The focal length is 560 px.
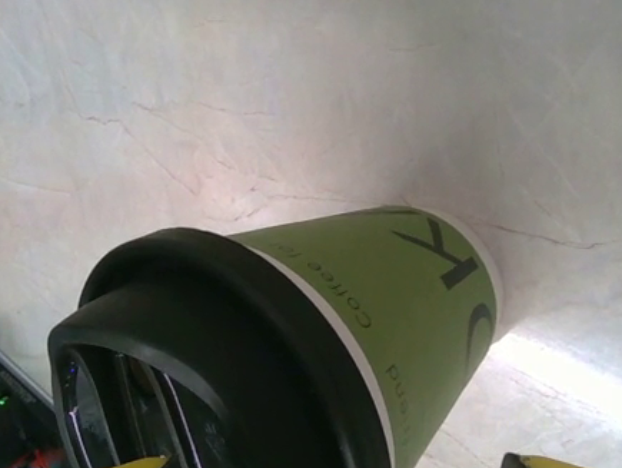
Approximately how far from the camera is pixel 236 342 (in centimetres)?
9.8

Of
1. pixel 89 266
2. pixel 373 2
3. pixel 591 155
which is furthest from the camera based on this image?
pixel 89 266

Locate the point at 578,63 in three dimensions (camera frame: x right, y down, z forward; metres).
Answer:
(0.075, -0.047, 0.157)

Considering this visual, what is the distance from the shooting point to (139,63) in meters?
0.27

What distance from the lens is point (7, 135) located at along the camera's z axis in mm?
360

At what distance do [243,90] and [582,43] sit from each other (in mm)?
129

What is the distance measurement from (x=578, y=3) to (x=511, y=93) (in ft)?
0.10

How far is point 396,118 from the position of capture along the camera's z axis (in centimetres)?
19.5

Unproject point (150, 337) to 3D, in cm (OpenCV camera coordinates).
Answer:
(-2.8, 1.8, 9.7)

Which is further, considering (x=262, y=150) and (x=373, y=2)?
(x=262, y=150)

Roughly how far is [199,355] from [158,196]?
0.662 feet

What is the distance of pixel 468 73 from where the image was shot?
177 millimetres

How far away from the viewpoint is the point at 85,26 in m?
0.29

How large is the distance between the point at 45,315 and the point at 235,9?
268 millimetres

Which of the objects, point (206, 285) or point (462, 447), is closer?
point (206, 285)

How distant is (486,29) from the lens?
0.17 metres

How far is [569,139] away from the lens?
0.16 metres

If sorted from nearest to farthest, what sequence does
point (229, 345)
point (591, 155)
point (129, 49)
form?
point (229, 345), point (591, 155), point (129, 49)

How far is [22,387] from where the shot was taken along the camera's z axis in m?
0.45

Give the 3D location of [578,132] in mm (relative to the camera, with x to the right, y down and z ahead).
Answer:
(77, -29, 161)

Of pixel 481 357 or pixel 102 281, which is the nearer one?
pixel 102 281

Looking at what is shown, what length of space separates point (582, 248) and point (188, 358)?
0.417ft

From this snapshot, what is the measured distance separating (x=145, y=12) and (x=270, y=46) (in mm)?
74
